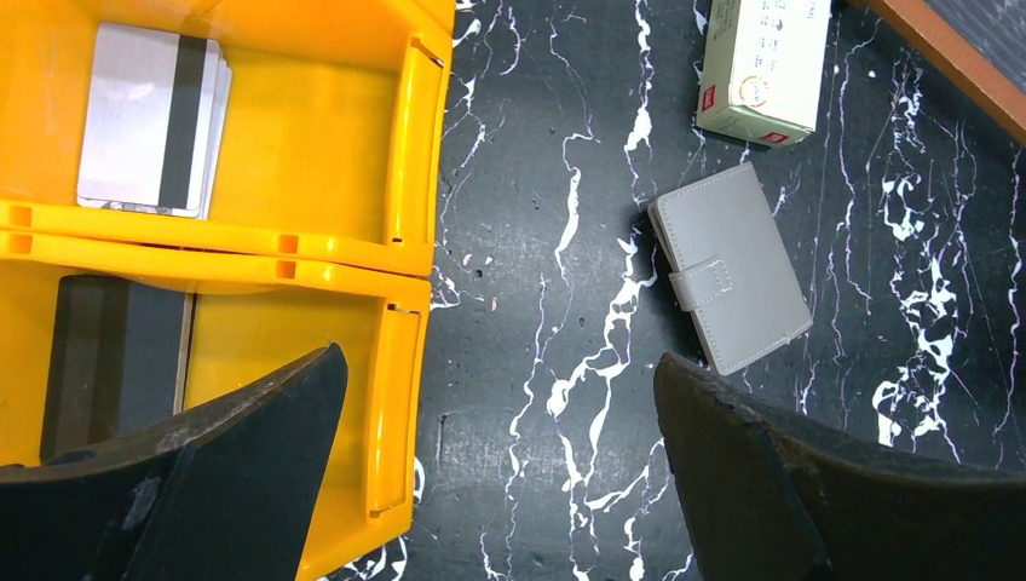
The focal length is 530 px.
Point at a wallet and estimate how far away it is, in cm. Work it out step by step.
Pixel: (732, 279)
Endpoints: (695, 183), (763, 356)
Apparent size = √((763 - 695)² + (356 - 183)²) = 186 px
Actual size ≈ 10.2 cm
Distance = focal length · actual size / apparent size = 530 · 10.2 / 186 = 29.1 cm
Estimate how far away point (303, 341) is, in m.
0.267
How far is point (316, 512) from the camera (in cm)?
23.8
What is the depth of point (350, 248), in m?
0.203
